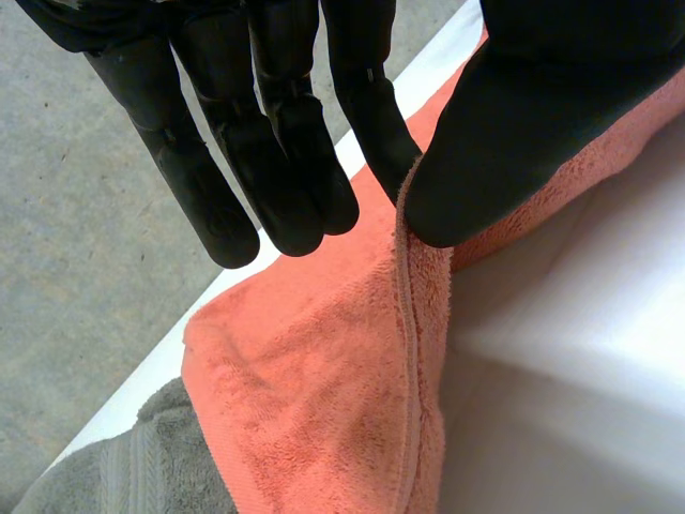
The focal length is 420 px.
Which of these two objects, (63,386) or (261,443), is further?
(63,386)

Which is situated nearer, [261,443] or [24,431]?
[261,443]

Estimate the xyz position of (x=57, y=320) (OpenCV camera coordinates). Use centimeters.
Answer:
(-38.6, 8.1, 56.2)

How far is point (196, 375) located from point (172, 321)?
0.389m

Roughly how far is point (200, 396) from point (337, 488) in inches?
4.55

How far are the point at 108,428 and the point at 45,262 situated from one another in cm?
23.3

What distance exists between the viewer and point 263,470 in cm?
20.5

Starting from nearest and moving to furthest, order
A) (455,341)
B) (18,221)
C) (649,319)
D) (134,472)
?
(649,319), (455,341), (134,472), (18,221)

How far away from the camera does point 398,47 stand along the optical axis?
794 millimetres

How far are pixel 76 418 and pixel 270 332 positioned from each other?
1.437 feet

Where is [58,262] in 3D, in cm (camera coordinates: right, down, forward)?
(-38.2, 0.3, 55.8)

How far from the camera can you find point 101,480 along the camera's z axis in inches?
9.87

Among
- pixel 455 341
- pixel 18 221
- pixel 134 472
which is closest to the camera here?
pixel 455 341

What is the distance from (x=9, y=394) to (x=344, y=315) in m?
0.540

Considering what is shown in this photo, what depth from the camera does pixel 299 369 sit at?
264 mm

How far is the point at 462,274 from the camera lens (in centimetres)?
23.2

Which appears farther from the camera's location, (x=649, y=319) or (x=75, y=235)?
(x=75, y=235)

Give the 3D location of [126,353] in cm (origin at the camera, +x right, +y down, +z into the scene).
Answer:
(-31.4, 13.5, 60.4)

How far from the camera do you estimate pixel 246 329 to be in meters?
0.366

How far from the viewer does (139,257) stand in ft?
1.985

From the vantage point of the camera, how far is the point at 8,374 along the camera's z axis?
1.773 feet

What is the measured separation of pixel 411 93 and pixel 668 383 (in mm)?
553

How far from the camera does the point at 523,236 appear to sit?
220 mm
